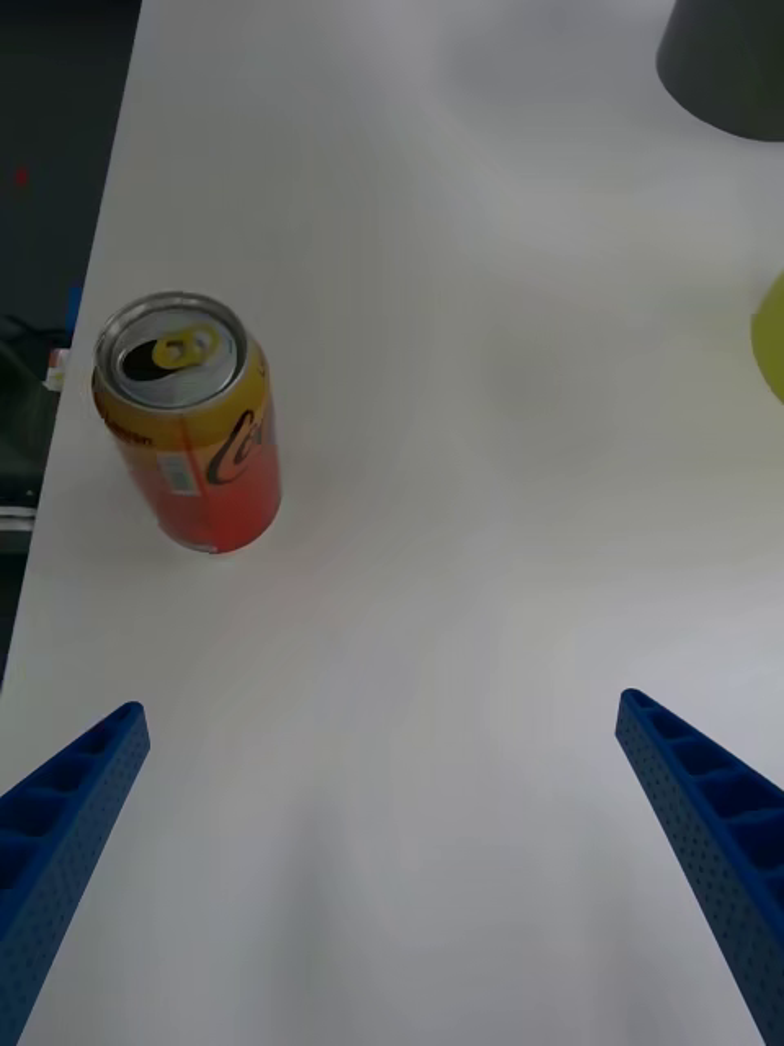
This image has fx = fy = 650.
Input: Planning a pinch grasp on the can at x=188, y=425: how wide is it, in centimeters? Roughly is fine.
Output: 6 centimeters
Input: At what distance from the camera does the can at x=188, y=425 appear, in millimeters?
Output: 224 millimeters
